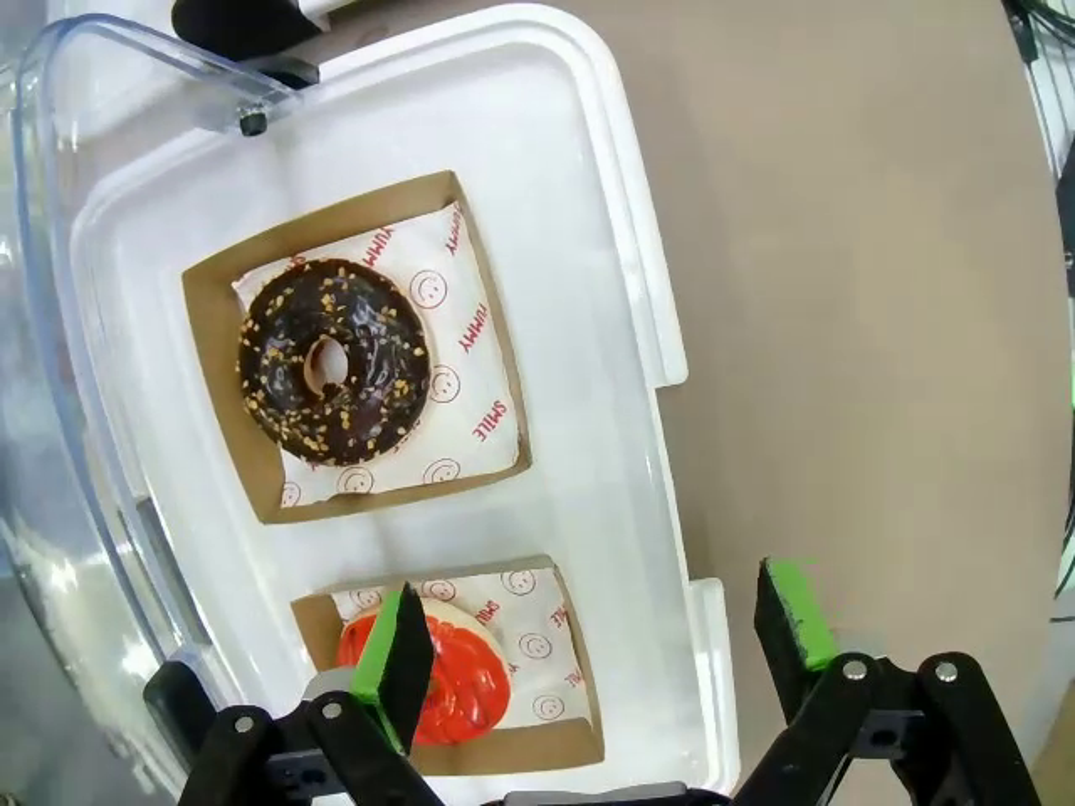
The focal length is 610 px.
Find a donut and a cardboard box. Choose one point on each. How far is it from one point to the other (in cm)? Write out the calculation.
Donut: at (326, 301), depth ≈ 25.1 cm
Cardboard box: at (214, 309), depth ≈ 26.9 cm
Gap across the image ≈ 6.8 cm
Depth gap = 26.9 - 25.1 = 1.8 cm
Distance = √(gap across the image² + depth gap²) = √(6.8² + 1.8²) = 7.0 cm
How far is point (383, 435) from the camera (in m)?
0.26
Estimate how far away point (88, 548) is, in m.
0.34
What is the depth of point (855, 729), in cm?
7.4
